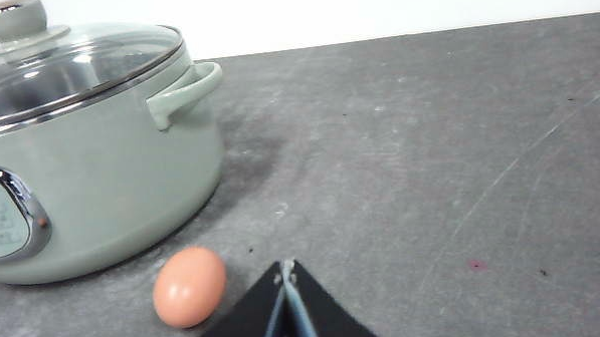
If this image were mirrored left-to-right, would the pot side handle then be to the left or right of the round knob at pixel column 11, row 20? Left
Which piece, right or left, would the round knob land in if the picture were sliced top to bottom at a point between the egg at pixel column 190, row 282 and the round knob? Left
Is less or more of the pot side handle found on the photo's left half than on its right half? More
